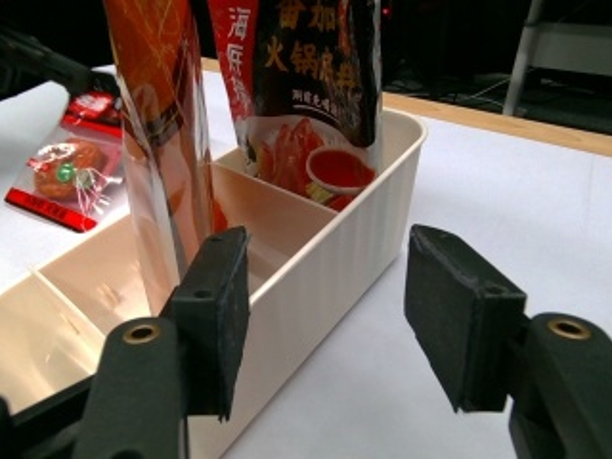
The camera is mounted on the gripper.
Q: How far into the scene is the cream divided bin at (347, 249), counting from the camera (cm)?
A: 19.6cm.
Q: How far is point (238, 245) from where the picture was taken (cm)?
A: 9.1cm.
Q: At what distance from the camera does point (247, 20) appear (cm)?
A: 23.5cm.
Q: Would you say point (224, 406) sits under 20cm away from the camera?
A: Yes.
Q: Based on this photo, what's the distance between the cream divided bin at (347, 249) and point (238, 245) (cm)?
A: 11.1cm.
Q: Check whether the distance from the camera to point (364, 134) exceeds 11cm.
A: Yes.
